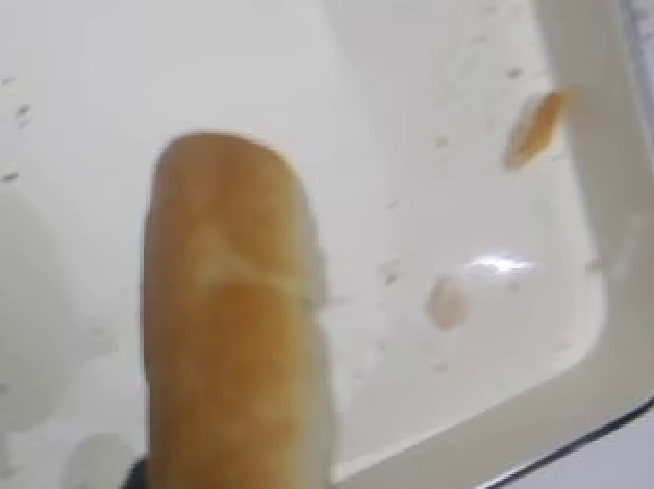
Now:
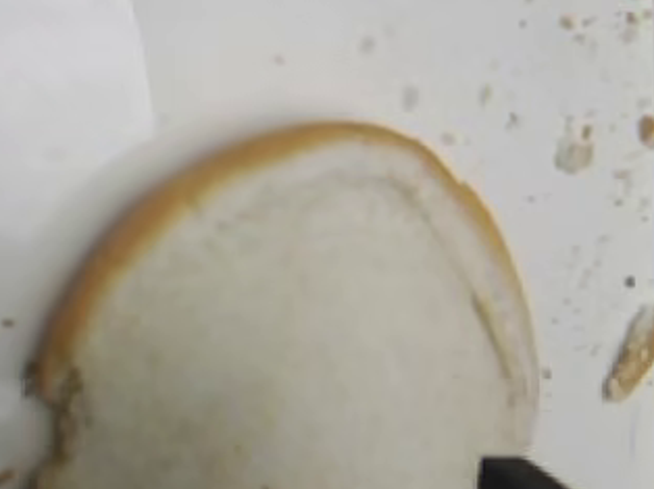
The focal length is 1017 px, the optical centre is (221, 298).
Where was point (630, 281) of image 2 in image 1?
[514, 72]
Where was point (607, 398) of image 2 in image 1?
[506, 166]
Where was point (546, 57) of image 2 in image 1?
out of view
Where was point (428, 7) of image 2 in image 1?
out of view
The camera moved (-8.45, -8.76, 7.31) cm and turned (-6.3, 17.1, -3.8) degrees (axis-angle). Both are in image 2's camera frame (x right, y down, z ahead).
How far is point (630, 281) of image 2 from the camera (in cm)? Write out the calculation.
In image 1: (514, 72)
Lens distortion: small
With the camera's turn undone = (514, 72) rotated by (6.3, -17.1, 3.8) degrees = (224, -27)
Shift in x = 224 − 630 = -406 px
Pixels from centre = 224 − 221 = 3 px
Depth = (focal length × move right − pixels from centre × move ahead) ÷ shift = (1017 × (-8.45) − 3 × 7.31) ÷ (-406) = (-8593.65 − 21.93) ÷ (-406) = -8615.58 ÷ (-406) = 21.2 cm
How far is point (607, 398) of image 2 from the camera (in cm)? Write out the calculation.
In image 1: (506, 166)
Lens distortion: small
With the camera's turn undone = (506, 166) rotated by (6.3, -17.1, 3.8) degrees = (209, 66)
Shift in x = 209 − 607 = -398 px
Pixels from centre = 209 − 221 = -12 px
Depth = (focal length × move right − pixels from centre × move ahead) ÷ shift = (1017 × (-8.45) − (-12) × 7.31) ÷ (-398) = (-8593.65 − (-87.72)) ÷ (-398) = -8505.93 ÷ (-398) = 21.4 cm
